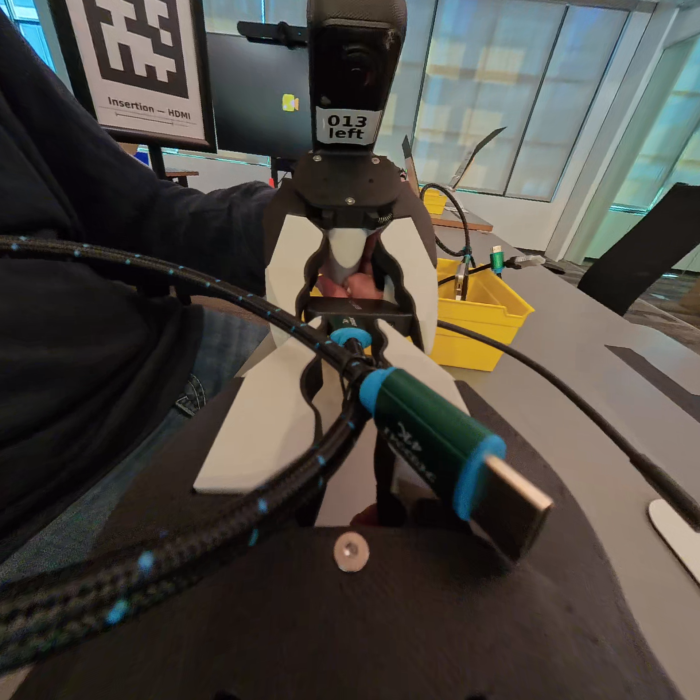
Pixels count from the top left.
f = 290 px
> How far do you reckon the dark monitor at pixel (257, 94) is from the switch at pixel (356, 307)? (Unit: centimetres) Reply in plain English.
Roughly 390.2 cm in a straight line.
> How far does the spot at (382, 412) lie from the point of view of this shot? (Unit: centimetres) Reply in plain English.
6.9 cm from the camera.
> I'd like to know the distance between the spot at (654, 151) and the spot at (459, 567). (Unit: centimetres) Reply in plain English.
Around 607.4 cm, point to point.
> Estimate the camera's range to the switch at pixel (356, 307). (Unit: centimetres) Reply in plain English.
It's 17.1 cm away.
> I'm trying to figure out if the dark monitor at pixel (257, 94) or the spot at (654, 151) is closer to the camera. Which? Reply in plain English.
The dark monitor at pixel (257, 94) is the nearer one.
